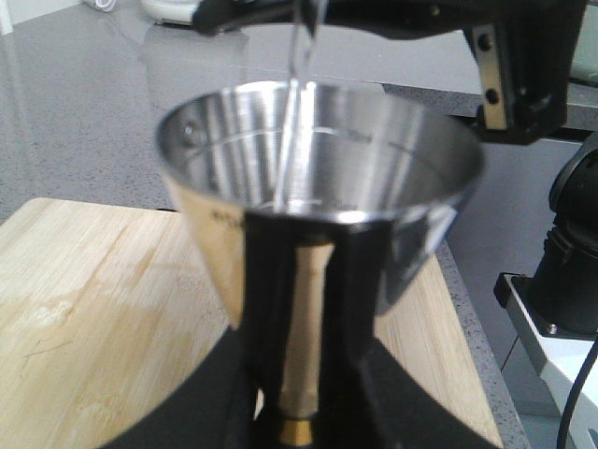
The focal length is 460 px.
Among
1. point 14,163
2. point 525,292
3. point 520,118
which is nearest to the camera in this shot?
point 520,118

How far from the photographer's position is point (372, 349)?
0.268 feet

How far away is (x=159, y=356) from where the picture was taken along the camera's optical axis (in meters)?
0.216

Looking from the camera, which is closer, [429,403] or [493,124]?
[429,403]

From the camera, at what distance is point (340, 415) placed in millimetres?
69

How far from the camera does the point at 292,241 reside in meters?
0.061

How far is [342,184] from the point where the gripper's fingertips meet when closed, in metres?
0.046

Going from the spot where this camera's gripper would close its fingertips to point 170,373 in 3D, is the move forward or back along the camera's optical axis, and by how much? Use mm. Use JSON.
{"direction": "forward", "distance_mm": 93}

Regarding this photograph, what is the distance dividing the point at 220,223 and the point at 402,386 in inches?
1.51

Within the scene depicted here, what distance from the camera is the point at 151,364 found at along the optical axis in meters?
0.212

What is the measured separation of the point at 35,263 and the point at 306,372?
0.780 ft

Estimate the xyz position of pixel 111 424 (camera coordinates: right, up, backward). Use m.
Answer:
(-0.075, -0.088, -0.187)

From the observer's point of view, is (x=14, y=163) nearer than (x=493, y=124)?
No

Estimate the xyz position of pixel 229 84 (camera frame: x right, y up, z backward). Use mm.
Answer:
(-97, 166, -636)

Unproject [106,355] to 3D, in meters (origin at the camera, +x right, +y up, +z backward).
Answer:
(-0.089, -0.069, -0.214)

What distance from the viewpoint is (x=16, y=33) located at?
0.740 m

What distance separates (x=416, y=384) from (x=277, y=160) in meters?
0.078

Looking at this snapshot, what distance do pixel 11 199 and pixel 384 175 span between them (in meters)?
0.322

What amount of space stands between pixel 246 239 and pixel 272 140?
0.071 metres

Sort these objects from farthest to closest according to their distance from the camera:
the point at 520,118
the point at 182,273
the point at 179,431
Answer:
the point at 182,273, the point at 520,118, the point at 179,431

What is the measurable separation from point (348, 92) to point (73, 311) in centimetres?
18.8

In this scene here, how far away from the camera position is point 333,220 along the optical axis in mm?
60

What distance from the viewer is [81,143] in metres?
0.437

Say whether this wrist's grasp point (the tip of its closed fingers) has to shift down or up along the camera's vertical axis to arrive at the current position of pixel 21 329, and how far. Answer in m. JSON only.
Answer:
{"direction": "down", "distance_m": 0.026}

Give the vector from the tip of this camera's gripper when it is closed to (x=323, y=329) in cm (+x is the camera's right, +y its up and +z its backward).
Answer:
(0.4, 1.4, 4.6)

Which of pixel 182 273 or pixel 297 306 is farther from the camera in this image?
pixel 182 273

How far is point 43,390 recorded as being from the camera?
0.196 meters
